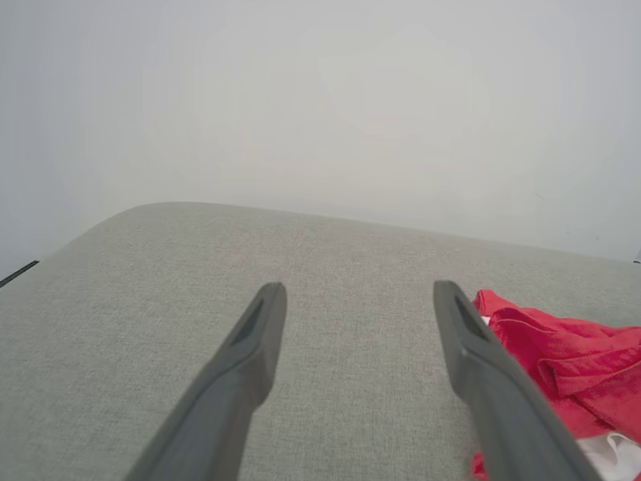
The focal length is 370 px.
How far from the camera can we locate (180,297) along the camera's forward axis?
0.342m

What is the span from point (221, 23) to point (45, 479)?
0.667m

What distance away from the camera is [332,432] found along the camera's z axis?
232 mm

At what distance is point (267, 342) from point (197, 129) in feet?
2.472

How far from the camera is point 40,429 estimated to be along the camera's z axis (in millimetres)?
233

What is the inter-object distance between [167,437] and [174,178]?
83.2cm

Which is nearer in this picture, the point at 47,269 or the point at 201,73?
the point at 47,269

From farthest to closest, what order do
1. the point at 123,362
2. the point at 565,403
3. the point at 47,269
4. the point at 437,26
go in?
1. the point at 437,26
2. the point at 47,269
3. the point at 123,362
4. the point at 565,403

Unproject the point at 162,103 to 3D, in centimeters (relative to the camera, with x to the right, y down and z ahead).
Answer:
(-30.5, -26.5, 74.8)

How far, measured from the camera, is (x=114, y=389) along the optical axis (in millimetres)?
257

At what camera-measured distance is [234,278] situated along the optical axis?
1.211ft

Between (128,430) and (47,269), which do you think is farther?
(47,269)

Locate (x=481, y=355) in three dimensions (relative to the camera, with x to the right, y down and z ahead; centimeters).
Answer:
(3.3, 2.4, 7.4)

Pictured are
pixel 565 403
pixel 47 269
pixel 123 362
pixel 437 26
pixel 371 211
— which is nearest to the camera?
pixel 565 403

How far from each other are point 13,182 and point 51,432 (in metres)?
0.900

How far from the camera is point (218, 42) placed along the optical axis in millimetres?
667

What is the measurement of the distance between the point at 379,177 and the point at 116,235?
46.7 centimetres

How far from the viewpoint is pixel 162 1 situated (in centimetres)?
64.7

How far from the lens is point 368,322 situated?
1.032ft

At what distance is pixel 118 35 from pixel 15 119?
12.62 inches

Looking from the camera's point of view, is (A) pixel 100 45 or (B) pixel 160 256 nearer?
(B) pixel 160 256

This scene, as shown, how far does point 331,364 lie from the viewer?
276mm

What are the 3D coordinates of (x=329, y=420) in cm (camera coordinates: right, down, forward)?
(0.6, 11.5, 23.8)
